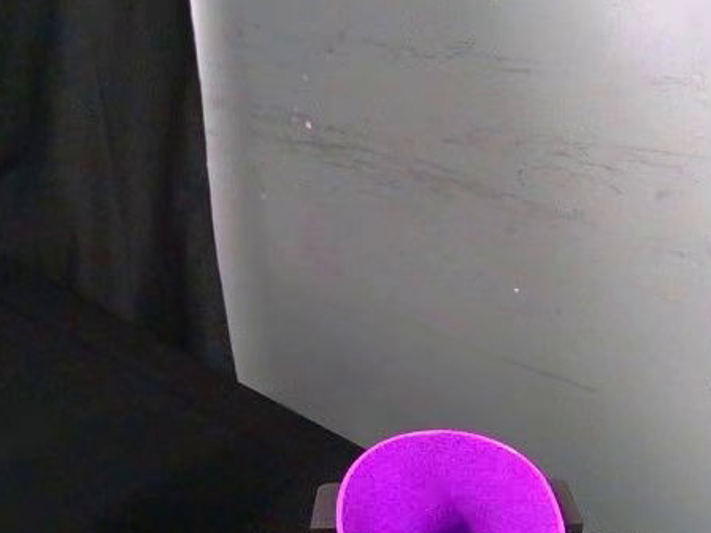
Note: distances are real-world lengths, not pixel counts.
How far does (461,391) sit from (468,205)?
238 millimetres

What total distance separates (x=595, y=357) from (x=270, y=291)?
0.497 m

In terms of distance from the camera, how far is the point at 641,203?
579 millimetres

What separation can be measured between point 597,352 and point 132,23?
0.700 meters

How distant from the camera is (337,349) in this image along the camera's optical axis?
0.901m

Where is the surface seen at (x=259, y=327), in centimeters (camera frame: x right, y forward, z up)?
(-15.0, 100.1, -9.7)

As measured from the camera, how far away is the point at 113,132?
86.9 centimetres

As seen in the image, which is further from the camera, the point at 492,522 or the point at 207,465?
the point at 207,465

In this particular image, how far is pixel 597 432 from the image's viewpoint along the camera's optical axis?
2.198 feet

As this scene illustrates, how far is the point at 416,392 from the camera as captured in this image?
0.825 metres

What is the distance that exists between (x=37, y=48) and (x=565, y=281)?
0.687 metres

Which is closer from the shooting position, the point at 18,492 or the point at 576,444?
the point at 18,492

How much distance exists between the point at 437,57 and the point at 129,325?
433 mm

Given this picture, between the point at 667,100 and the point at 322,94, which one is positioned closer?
the point at 667,100

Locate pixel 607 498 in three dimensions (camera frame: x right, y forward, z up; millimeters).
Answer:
(286, 685, -265)

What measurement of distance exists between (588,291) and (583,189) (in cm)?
10.7

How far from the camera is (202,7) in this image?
886 mm

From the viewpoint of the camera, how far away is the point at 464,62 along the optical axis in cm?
66.1

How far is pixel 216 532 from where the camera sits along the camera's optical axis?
0.402 meters

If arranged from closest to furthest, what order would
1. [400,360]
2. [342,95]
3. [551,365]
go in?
[551,365] < [342,95] < [400,360]

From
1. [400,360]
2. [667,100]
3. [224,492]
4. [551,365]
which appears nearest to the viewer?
[224,492]

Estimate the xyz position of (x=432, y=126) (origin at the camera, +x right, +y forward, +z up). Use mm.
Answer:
(88, 704, 159)

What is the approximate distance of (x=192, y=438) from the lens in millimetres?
487
